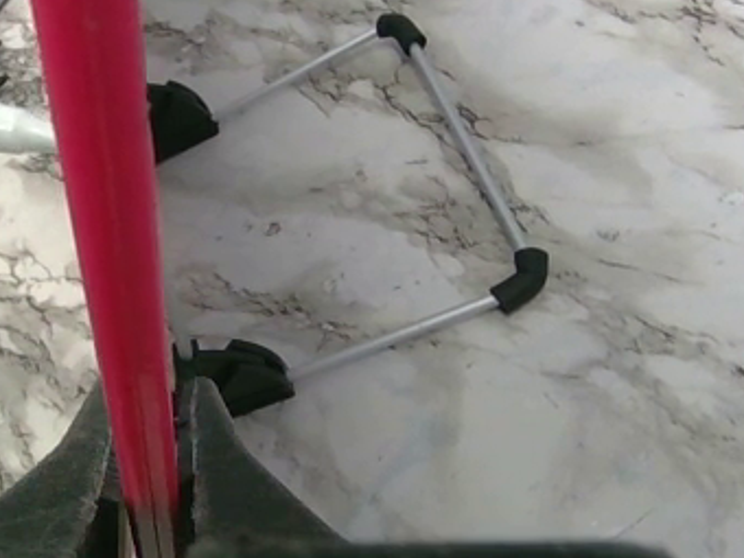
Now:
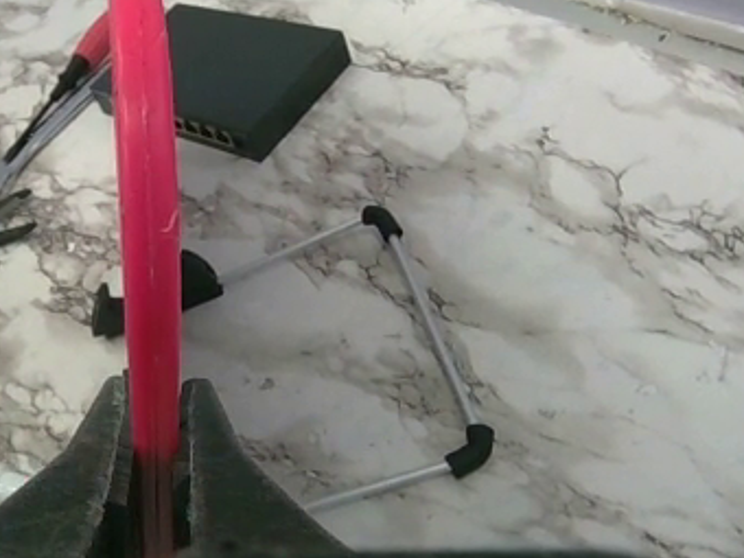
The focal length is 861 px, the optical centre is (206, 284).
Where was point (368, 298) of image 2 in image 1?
[387, 122]
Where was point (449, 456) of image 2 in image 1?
[494, 288]
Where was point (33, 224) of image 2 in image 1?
[5, 78]
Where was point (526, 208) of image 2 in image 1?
[573, 0]
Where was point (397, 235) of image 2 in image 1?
[419, 44]
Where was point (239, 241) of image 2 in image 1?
[235, 72]
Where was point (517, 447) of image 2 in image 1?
[572, 277]
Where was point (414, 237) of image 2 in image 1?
[439, 46]
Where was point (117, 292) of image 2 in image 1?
hidden
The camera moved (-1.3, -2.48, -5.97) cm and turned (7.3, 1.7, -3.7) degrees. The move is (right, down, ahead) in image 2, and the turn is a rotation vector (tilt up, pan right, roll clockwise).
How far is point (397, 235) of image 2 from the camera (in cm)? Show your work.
In image 1: (419, 44)
Lens distortion: small
With the camera's turn undone = (419, 44) rotated by (-7.3, -1.7, 3.7) degrees = (398, 173)
Shift in y = 173 − 235 = -62 px
Pixels from centre = 173 − 284 = -111 px
Depth = (focal length × move down − pixels from centre × move ahead) / shift = (861 × (-2.48) − (-111) × (-5.97)) / (-62) = (-2135.28 − 662.67) / (-62) = -2797.95 / (-62) = 45.1 cm
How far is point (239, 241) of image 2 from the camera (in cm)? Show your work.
In image 1: (235, 72)
Lens distortion: small
With the camera's turn undone = (235, 72) rotated by (-7.3, -1.7, 3.7) degrees = (219, 187)
Shift in y = 187 − 241 = -54 px
Pixels from centre = 187 − 284 = -97 px
Depth = (focal length × move down − pixels from centre × move ahead) / shift = (861 × (-2.48) − (-97) × (-5.97)) / (-54) = (-2135.28 − 579.09) / (-54) = -2714.37 / (-54) = 50.3 cm
